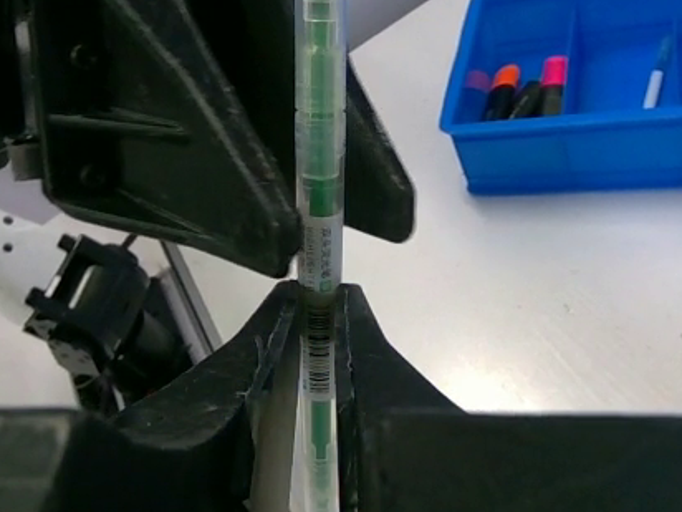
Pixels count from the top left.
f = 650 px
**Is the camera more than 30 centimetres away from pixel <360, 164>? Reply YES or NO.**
NO.

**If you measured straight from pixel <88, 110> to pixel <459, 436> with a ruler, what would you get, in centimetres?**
Roughly 15.3 centimetres.

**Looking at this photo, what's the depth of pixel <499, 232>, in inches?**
Roughly 21.1 inches.

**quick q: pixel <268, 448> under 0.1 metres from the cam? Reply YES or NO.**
YES.

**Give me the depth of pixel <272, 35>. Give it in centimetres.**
Roughly 16.2 centimetres.

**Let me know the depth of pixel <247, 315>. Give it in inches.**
Roughly 23.0 inches.

